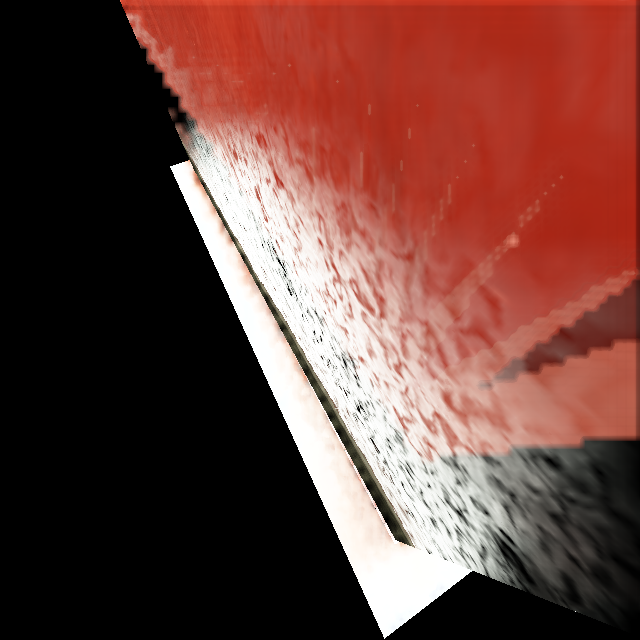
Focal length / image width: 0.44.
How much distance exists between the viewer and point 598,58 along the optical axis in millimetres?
90

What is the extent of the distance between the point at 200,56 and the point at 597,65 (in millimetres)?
697

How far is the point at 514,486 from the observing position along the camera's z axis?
0.23 metres

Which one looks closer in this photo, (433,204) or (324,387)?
(433,204)

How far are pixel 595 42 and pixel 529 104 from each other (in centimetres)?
2.3

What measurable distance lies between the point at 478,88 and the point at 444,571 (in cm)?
139.9

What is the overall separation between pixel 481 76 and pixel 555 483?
0.23 metres

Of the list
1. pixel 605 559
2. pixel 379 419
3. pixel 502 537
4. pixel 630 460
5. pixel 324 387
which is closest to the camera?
pixel 630 460

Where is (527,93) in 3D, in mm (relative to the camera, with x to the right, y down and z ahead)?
(77, -85, 111)

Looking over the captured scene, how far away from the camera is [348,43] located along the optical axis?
0.18 m

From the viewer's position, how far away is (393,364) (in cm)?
35.3

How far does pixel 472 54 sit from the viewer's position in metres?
0.12

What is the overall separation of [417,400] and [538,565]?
0.533 feet

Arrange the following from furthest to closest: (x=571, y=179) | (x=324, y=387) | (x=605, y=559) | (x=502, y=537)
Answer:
1. (x=324, y=387)
2. (x=502, y=537)
3. (x=605, y=559)
4. (x=571, y=179)

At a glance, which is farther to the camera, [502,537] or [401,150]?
[502,537]

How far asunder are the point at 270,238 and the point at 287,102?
43.2cm

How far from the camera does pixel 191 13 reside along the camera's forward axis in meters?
0.48

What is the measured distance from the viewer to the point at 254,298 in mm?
1816

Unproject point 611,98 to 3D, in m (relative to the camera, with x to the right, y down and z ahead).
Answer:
(0.090, -0.068, 0.091)

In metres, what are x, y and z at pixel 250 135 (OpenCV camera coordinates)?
(-0.113, -0.300, 0.482)

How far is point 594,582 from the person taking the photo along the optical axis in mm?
197

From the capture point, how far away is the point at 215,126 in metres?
0.74

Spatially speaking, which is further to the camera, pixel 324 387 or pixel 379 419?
pixel 324 387
